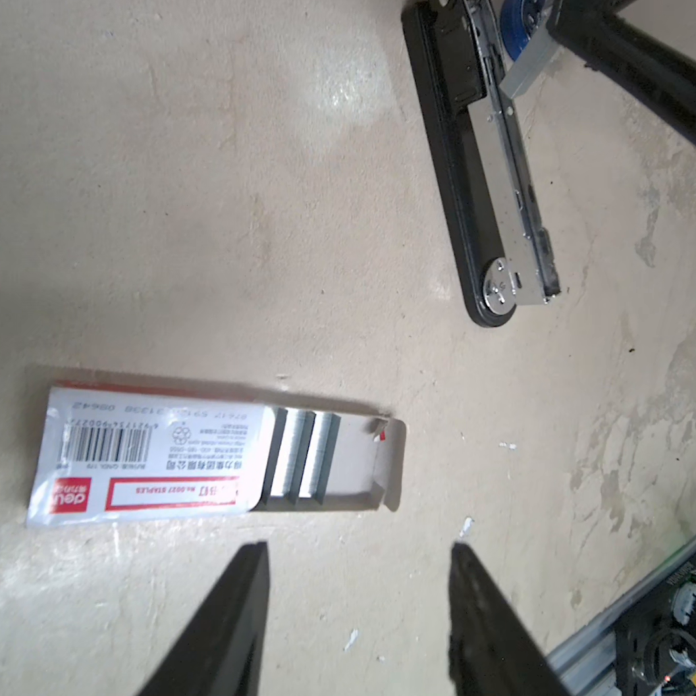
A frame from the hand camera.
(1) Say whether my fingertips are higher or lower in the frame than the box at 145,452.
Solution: Lower
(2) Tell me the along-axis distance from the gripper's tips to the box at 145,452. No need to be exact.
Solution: 0.05 m
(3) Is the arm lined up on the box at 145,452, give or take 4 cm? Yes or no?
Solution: No
